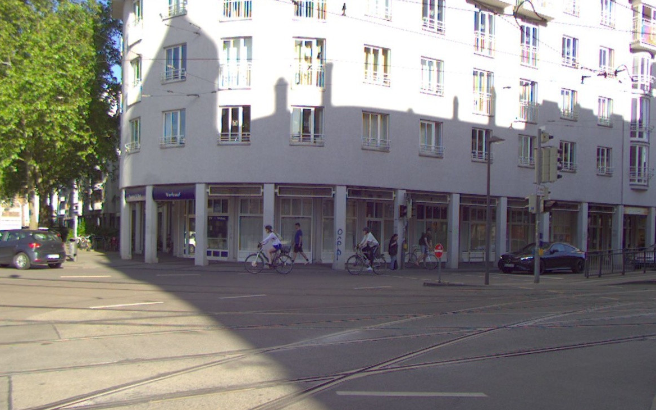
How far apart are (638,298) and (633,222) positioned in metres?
31.7

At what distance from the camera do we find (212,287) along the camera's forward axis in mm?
11693

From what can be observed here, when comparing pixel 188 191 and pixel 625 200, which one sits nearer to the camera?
pixel 188 191

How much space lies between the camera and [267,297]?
384 inches

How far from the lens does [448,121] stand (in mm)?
26726

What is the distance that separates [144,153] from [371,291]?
1668 centimetres

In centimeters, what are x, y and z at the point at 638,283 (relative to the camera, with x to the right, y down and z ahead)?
(956, 234, 1759)

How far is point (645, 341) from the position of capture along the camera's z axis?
270 inches

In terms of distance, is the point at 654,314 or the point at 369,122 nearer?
the point at 654,314

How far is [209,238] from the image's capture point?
2716cm

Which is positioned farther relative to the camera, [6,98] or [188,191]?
[6,98]

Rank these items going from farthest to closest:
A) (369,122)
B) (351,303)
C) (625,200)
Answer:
(625,200), (369,122), (351,303)

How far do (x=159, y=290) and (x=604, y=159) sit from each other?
101 feet

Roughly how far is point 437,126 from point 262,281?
15.6 meters

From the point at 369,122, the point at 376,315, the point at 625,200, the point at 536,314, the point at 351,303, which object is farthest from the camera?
the point at 625,200

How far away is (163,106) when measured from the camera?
24541mm

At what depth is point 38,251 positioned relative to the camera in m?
18.9

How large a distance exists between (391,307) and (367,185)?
17.6 m

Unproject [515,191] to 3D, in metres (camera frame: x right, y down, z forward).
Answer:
(9.57, -0.63, 29.07)

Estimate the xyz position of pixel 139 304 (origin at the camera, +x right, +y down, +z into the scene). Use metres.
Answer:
(-2.91, 1.47, 8.30)

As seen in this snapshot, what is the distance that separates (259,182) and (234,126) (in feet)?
18.1

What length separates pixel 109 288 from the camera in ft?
33.3

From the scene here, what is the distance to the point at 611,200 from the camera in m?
33.6
